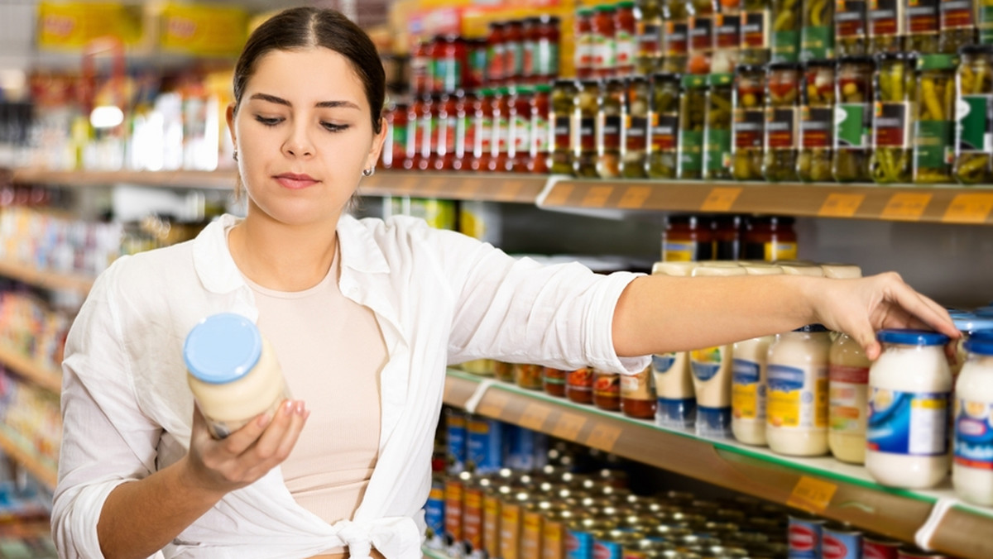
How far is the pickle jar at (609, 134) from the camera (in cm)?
239.5
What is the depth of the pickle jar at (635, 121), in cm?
231.2
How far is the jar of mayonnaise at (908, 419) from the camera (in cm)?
151.5
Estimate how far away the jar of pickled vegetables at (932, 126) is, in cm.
172.1
